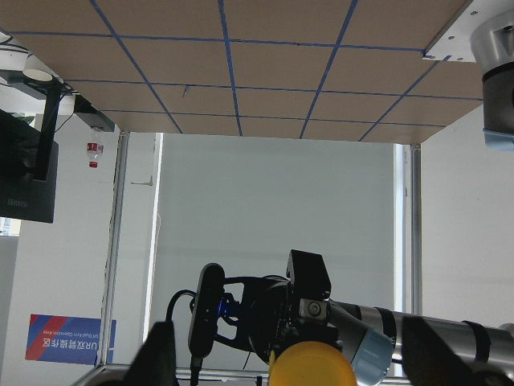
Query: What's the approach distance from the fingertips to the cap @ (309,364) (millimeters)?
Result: 65 mm.
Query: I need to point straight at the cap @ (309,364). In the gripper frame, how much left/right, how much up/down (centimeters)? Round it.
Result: Move the gripper 2 cm right and 6 cm down.
